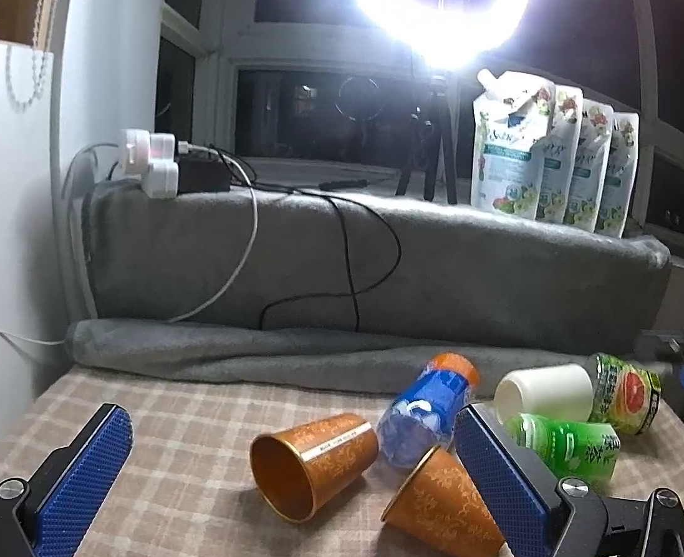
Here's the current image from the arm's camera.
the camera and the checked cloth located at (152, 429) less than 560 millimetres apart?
Yes
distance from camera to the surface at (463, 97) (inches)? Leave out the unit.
40.9
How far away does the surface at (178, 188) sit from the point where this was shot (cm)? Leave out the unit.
38.3
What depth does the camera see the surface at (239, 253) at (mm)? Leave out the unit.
403
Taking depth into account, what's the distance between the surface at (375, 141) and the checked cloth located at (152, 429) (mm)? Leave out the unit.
1030
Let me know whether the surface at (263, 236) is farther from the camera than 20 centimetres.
Yes
